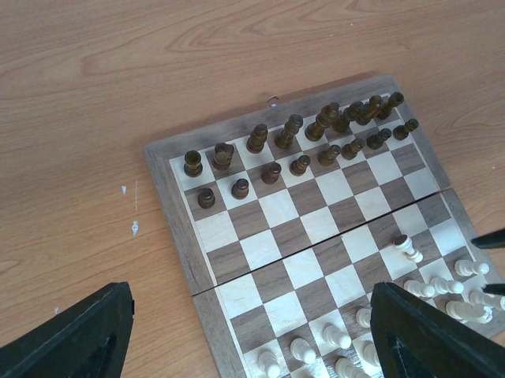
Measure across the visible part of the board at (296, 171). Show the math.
Real size ≈ 14.1 cm
Edge pixels: (273, 107), (321, 241)
Size in pixels = √((321 − 273)² + (241 − 107)²) = 142 px
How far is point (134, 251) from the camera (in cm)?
28.3
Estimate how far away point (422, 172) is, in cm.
32.2
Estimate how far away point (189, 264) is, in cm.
26.3
